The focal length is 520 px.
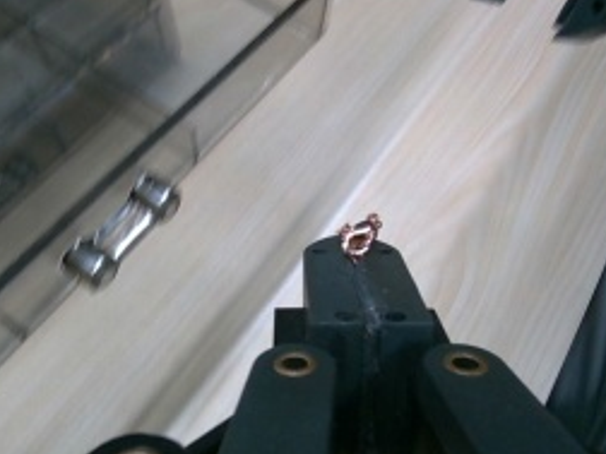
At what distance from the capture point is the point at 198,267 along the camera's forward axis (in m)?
0.23

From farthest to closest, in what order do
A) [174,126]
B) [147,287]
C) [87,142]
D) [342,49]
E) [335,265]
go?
[342,49], [87,142], [147,287], [174,126], [335,265]

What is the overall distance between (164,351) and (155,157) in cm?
9.2

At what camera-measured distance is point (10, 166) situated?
0.24 metres

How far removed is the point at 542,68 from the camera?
0.30 m

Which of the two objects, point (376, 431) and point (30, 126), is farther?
point (30, 126)

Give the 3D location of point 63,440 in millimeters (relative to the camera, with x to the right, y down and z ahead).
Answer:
(-87, 78, 187)

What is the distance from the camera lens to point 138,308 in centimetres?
21.4

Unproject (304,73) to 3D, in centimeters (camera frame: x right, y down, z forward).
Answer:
(0.1, -8.3, 28.5)

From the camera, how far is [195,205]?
24.1 cm

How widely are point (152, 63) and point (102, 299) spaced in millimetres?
135

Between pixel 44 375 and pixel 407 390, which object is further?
pixel 44 375

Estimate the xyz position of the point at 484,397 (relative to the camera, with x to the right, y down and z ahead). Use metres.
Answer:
(0.022, 0.021, 0.064)

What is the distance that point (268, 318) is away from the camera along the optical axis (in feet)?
0.70

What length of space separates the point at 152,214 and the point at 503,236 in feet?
0.53

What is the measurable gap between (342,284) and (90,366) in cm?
14.6

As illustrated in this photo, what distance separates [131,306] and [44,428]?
54mm

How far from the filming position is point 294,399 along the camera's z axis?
0.209ft

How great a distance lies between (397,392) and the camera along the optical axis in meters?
0.08

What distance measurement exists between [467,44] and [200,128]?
0.20 metres

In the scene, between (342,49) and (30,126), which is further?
(342,49)

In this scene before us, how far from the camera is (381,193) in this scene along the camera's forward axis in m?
0.25

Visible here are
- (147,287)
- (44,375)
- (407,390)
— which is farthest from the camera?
(147,287)
